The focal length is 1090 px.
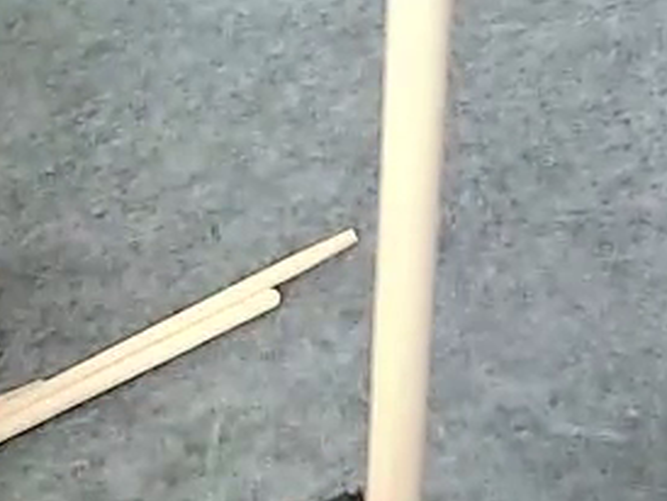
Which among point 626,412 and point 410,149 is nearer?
point 410,149

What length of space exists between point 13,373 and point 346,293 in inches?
4.06

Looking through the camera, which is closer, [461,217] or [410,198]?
[410,198]

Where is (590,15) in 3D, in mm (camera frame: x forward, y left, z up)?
(350, -81, 74)

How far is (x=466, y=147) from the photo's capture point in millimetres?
334

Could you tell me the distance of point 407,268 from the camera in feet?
0.382

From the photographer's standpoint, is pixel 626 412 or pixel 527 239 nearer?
pixel 626 412

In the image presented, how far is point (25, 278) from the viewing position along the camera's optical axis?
0.358m

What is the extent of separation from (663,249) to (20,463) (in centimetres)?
18.8

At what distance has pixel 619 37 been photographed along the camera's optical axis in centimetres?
34.1

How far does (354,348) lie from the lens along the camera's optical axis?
11.97 inches

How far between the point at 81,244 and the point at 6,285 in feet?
0.087

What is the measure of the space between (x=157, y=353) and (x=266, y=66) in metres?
0.113

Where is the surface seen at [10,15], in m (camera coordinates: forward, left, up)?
(0.438, 0.119, 0.086)

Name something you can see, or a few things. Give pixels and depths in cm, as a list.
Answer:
- chopstick (415,69): 11.0 cm

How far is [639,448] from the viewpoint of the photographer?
0.260 m

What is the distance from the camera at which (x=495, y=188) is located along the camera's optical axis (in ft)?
1.054

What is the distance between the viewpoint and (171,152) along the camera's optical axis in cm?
37.1
